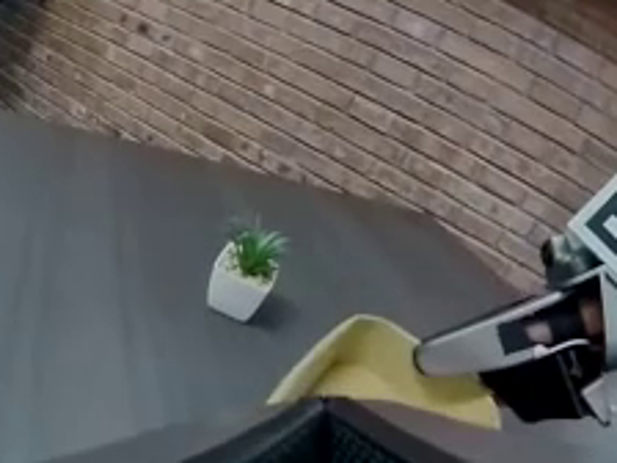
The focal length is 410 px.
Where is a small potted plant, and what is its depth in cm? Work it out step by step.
Position in the image: (243, 276)
Edges: (225, 311), (266, 230)
Span in pixels = √((266 - 225)² + (311 - 230)²) = 91 px
Physical span ≈ 8.0 cm
Distance = focal length × physical span / span in pixels = 410 × 8.0 / 91 = 36.0 cm
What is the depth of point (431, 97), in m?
0.959
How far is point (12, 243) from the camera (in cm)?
30.8
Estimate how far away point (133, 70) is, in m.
1.194
